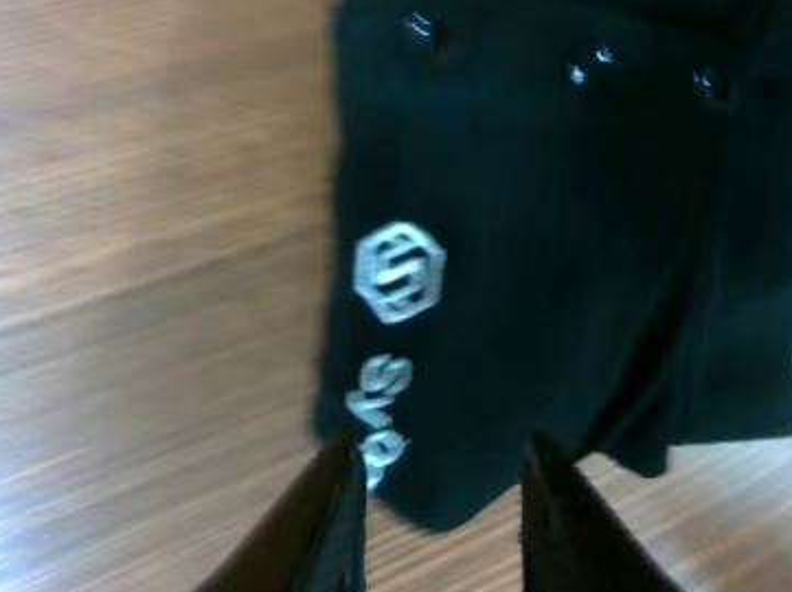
Q: From the tips of the fingers, how far forward along the approach axis is the dark fabric near (630, 209)? Round it.
A: 16 centimeters
Q: Work out how far left or right the dark fabric near (630, 209) is from the claw. Round it.
A: 7 centimeters right
